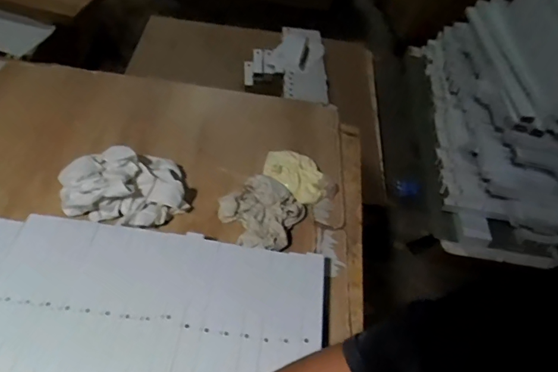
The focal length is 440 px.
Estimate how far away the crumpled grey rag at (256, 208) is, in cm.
71.8
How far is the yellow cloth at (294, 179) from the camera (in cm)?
78.8
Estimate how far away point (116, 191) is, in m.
0.647
